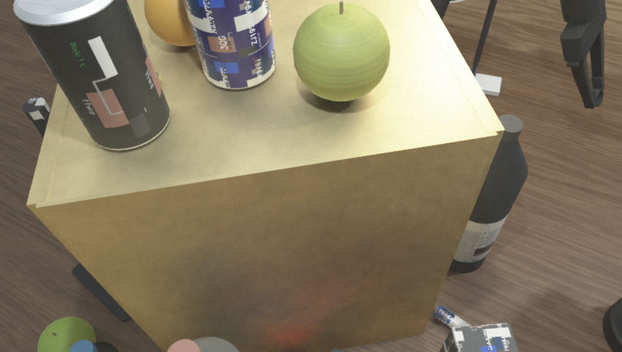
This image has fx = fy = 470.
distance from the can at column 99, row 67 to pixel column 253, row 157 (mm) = 123
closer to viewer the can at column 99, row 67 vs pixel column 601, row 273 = can at column 99, row 67
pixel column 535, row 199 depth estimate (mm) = 862
